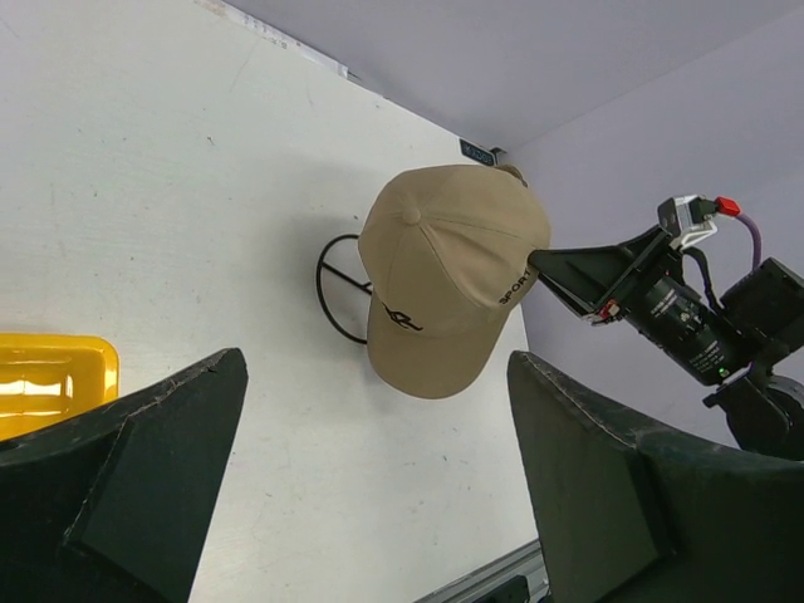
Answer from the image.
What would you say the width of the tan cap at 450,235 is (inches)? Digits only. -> 6.2
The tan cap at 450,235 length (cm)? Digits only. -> 23.9
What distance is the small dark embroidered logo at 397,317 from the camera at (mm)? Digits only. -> 505
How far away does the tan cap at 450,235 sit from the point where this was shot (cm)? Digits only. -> 44.4
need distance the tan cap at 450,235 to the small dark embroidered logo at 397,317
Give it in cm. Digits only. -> 10.7
